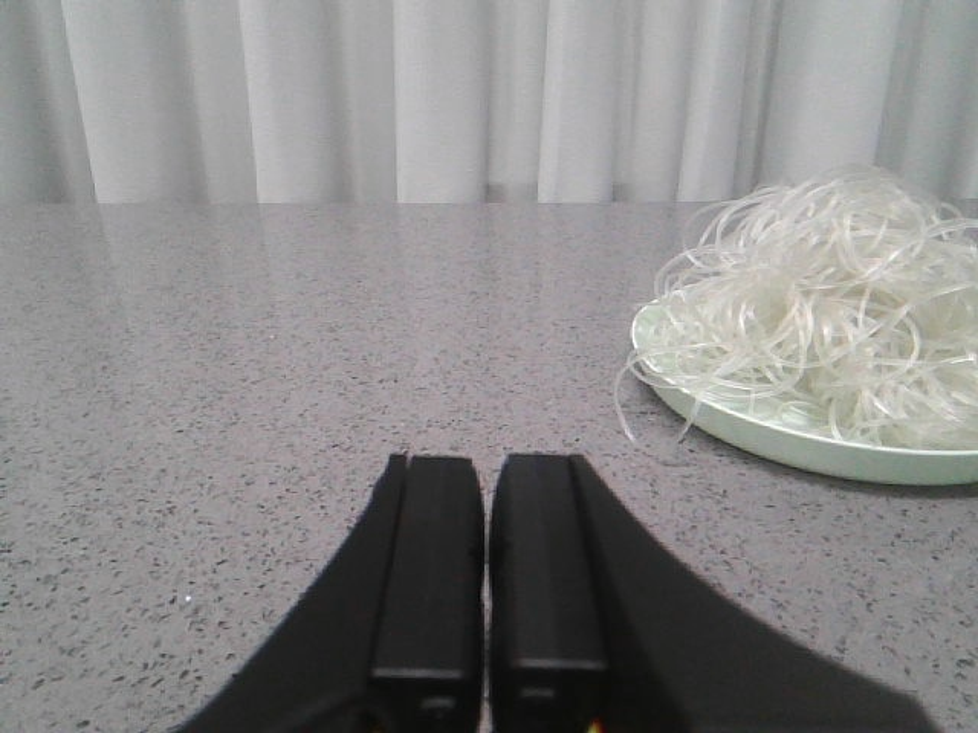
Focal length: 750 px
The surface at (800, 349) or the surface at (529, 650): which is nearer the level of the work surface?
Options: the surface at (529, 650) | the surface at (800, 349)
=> the surface at (800, 349)
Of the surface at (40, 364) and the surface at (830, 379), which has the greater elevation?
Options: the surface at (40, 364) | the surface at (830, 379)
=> the surface at (830, 379)
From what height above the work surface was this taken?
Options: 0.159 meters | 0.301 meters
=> 0.159 meters
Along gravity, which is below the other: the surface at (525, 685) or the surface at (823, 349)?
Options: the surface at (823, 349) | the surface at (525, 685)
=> the surface at (823, 349)
